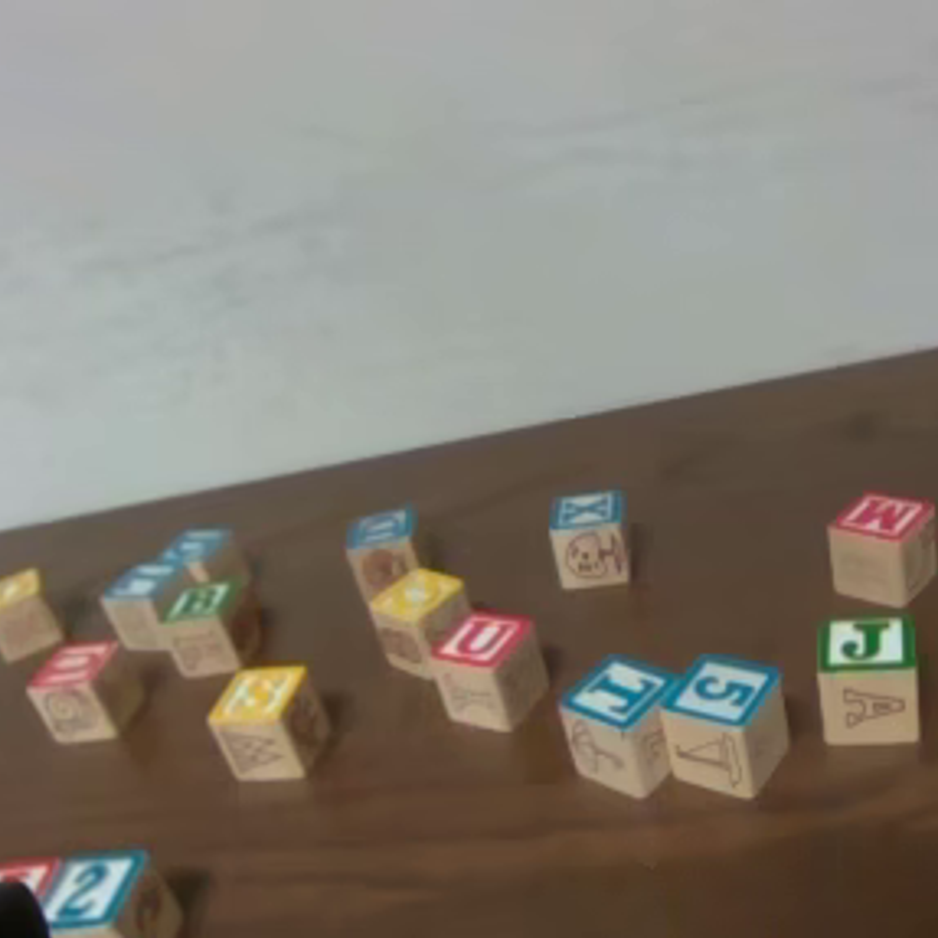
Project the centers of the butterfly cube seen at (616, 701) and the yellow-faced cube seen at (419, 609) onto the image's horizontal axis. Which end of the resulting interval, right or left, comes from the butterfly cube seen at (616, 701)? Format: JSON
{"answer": "right"}
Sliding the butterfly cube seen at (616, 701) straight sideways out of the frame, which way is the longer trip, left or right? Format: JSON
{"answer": "left"}
